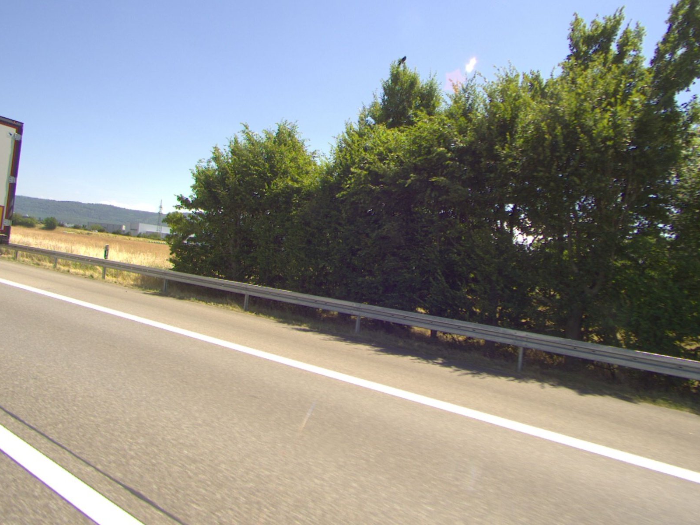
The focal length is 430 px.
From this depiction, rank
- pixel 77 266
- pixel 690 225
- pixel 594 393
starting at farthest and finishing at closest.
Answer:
pixel 77 266, pixel 690 225, pixel 594 393

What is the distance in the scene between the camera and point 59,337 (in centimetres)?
651

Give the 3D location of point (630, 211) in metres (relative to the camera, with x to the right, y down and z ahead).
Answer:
(6.34, -1.10, 9.57)

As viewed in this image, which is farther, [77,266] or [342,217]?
[77,266]

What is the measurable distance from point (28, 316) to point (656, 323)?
1228cm

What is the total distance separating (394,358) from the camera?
322 inches

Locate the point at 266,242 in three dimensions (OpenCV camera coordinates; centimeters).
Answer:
(-295, -68, 1547)

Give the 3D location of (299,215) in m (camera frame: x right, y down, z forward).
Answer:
(-1.69, -1.51, 14.71)

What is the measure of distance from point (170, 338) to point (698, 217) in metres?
11.4

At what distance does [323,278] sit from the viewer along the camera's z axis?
13.8 metres

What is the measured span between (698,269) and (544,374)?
376cm

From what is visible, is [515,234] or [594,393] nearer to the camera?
[594,393]

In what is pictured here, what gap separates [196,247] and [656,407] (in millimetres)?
16151

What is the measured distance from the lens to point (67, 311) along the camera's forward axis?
29.5ft

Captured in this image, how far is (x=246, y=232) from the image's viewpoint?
1645cm

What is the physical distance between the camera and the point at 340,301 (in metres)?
11.1

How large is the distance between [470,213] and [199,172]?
1114 cm

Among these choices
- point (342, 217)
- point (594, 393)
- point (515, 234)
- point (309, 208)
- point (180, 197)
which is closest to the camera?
point (594, 393)

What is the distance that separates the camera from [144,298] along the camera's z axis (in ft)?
42.6

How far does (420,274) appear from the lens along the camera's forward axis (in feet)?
38.8

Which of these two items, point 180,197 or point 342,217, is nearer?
point 342,217

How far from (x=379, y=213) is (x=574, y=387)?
7490mm

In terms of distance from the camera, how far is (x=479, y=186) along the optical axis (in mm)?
11088
